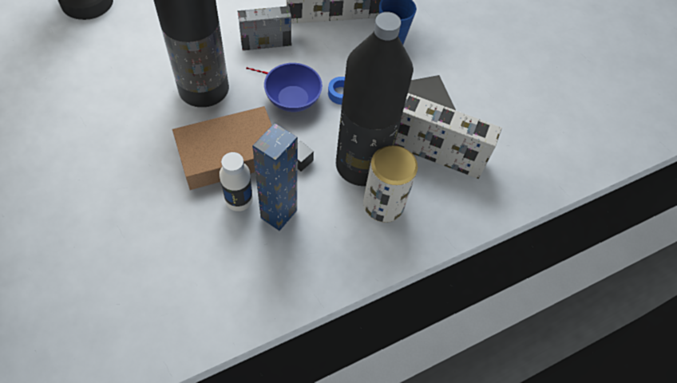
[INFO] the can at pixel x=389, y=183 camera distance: 80cm
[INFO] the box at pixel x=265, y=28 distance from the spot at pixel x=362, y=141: 34cm
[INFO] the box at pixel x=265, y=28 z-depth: 102cm
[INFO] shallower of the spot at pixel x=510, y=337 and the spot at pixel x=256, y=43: the spot at pixel x=510, y=337
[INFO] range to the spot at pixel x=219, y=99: 99cm
